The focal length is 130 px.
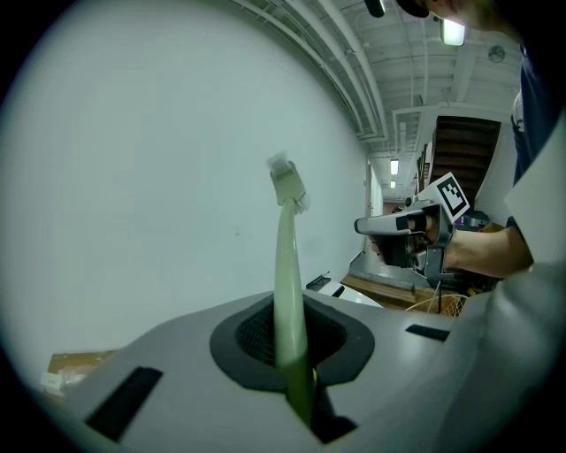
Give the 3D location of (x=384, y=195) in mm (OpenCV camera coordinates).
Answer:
(4215, -1281, 4762)

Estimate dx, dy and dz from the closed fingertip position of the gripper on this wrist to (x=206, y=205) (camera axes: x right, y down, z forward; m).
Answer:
(-0.283, -0.125, 0.326)

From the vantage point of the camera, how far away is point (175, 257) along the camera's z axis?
14.50 inches

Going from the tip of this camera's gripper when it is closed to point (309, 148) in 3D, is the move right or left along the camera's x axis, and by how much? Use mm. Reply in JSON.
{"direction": "right", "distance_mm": 179}

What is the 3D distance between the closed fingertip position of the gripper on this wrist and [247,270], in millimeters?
531

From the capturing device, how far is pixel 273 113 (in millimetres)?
597

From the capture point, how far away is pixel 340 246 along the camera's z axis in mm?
1474

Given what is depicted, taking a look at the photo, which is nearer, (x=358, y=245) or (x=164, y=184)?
(x=164, y=184)

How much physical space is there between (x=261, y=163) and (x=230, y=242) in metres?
0.386

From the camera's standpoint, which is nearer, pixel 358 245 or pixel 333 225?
pixel 333 225

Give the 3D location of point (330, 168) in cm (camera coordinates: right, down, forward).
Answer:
(42.2, -51.6, 111.8)

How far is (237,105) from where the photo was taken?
44.9 centimetres

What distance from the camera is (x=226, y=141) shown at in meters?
0.453

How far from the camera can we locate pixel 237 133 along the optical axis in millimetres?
478

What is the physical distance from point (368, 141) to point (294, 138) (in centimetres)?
200.3

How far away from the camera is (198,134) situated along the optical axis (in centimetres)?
37.2

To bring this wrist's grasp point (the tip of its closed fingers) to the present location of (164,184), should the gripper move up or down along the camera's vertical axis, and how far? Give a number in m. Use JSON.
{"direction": "up", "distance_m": 0.181}

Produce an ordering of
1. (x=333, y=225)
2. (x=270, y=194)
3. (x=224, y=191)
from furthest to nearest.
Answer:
1. (x=333, y=225)
2. (x=270, y=194)
3. (x=224, y=191)

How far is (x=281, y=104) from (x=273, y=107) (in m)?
0.083

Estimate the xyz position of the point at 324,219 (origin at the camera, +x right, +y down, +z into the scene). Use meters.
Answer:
(0.344, -0.049, 1.105)

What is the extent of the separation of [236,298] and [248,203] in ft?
1.430

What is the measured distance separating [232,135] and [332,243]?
1.204 metres

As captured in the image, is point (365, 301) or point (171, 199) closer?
point (171, 199)

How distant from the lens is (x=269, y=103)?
22.20 inches

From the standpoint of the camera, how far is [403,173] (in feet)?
10.741

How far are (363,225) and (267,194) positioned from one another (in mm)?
512

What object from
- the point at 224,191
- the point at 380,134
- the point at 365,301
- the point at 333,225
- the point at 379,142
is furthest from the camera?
the point at 379,142
